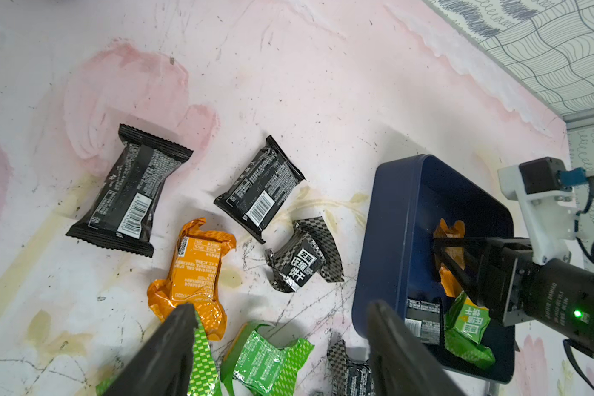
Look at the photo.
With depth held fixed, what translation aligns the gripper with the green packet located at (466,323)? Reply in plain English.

21.7 centimetres to the right and 22.6 centimetres down to line up with the green packet located at (466,323).

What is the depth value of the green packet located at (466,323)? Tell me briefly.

Approximately 33.4 centimetres.

